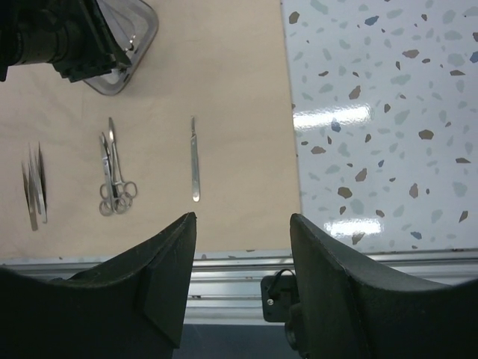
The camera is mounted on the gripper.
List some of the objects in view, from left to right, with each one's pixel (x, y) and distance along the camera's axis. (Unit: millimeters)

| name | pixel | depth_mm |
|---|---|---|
| metal surgical scissors | [114, 202] | 503 |
| metal surgical scissors | [128, 189] | 499 |

